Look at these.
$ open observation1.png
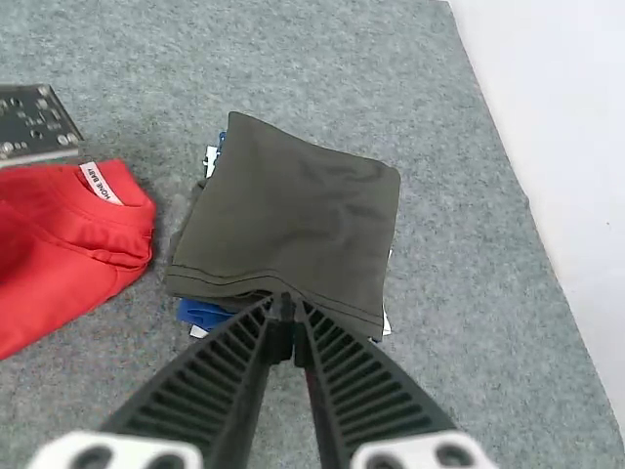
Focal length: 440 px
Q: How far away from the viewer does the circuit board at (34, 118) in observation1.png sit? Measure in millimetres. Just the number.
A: 204
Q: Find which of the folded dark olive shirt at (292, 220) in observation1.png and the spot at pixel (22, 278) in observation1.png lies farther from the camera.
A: folded dark olive shirt at (292, 220) in observation1.png
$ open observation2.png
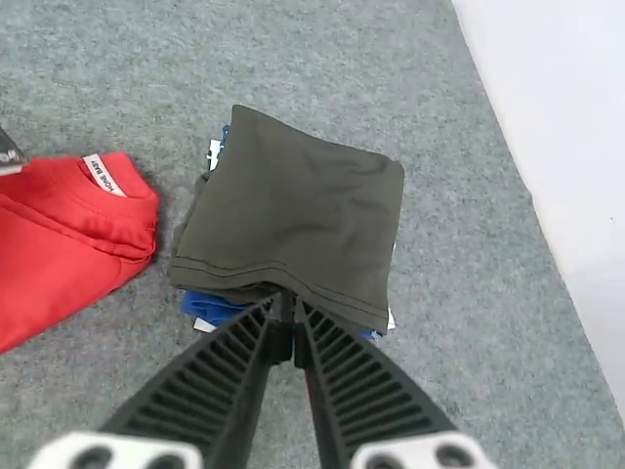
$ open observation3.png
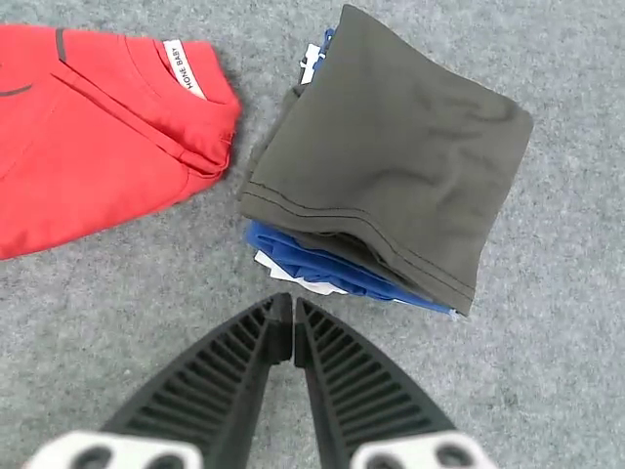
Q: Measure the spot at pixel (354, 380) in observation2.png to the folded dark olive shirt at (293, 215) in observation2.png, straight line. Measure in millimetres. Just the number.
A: 251
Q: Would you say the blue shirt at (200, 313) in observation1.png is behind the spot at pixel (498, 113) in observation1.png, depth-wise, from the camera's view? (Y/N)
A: N.
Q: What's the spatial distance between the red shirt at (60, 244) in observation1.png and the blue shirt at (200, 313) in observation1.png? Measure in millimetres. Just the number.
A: 102
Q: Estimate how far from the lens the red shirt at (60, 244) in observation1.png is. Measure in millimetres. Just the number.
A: 292
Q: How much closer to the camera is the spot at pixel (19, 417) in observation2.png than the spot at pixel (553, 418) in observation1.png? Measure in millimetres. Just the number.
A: 154
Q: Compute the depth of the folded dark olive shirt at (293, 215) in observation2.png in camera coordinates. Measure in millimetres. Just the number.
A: 341
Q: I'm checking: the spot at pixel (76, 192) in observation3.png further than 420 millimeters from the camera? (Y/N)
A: N.
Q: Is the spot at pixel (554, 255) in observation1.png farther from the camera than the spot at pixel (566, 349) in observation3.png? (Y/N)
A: Y.
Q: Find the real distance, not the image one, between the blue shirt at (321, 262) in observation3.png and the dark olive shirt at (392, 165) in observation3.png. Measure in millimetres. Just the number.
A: 79
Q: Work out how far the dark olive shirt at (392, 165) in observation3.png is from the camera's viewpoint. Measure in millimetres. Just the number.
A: 286
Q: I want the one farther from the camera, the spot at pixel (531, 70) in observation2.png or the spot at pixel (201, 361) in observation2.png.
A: spot at pixel (531, 70) in observation2.png
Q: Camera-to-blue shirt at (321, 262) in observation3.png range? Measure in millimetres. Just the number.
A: 269
